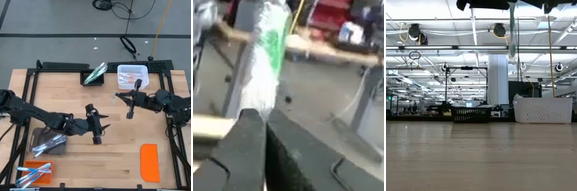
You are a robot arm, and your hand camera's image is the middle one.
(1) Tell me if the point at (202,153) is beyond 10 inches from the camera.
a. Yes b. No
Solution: a
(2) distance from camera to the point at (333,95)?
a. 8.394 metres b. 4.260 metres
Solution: b
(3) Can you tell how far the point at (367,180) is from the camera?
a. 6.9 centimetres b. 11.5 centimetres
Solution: a
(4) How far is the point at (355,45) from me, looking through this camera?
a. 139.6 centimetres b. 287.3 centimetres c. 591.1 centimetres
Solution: b
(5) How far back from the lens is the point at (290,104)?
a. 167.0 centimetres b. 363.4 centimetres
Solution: b
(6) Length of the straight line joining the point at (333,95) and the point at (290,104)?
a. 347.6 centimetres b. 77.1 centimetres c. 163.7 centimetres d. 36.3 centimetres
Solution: b
